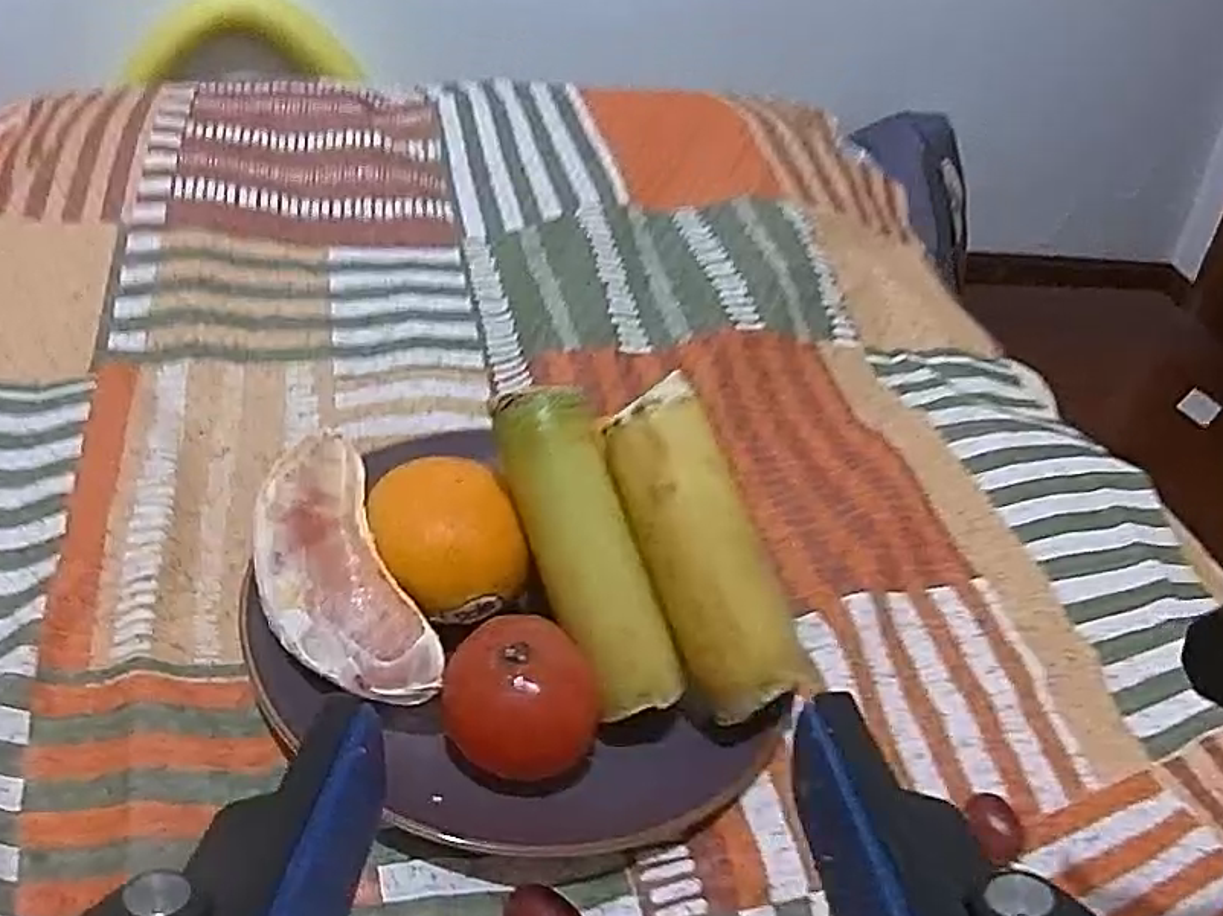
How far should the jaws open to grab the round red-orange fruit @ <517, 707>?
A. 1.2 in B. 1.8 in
B
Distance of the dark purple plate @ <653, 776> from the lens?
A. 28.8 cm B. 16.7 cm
A
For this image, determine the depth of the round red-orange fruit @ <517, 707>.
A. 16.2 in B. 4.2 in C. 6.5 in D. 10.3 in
D
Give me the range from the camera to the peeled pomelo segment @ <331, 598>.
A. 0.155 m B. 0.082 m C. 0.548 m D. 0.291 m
D
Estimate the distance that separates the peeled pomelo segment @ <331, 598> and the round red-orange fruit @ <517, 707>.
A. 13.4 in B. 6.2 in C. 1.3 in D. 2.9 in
D
